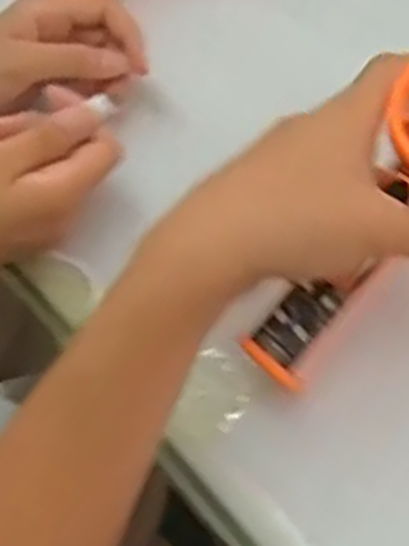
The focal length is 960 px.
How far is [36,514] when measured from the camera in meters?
0.346

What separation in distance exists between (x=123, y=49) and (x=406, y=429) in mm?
244

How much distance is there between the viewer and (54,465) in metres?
0.342

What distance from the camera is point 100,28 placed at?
50.1 centimetres

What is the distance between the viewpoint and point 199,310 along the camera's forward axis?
334 millimetres

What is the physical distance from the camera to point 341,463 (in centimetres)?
38.6

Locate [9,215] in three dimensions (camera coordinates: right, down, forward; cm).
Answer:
(-8.3, -2.4, 42.4)

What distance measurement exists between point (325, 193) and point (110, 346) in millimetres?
92

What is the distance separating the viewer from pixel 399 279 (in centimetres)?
40.2

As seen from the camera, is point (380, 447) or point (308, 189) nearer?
point (308, 189)

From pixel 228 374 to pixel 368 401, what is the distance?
6.4 centimetres

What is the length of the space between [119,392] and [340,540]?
0.363ft

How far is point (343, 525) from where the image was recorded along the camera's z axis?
1.240 ft

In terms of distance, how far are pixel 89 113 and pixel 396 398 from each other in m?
0.188

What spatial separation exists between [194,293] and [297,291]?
7.3 centimetres

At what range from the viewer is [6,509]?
0.345m

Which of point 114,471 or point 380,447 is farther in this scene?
point 380,447

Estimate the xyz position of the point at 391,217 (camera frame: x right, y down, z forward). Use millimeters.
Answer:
(69, -21, 352)

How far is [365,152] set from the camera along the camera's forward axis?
1.187 feet

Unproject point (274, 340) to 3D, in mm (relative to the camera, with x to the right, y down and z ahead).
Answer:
(28, 27, 383)
